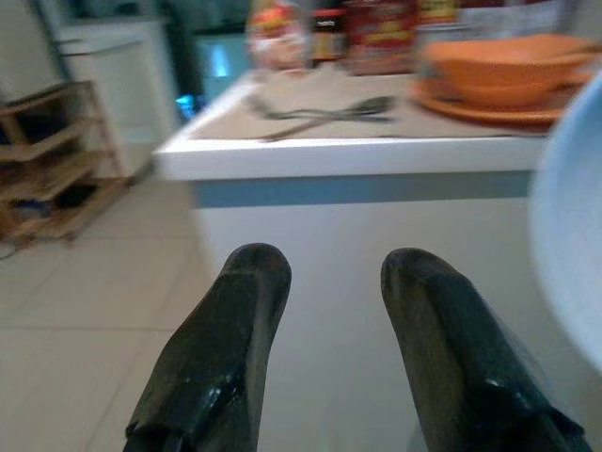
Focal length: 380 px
Say the depth of the point at [216, 150]. -> About 0.385 m.
Say the depth of the point at [403, 122]. -> About 0.421 m.
Say the depth of the point at [298, 121]. -> About 0.448 m.
Say the depth of the point at [252, 102]. -> About 0.550 m.
Say the depth of the point at [266, 184]. -> About 0.410 m.
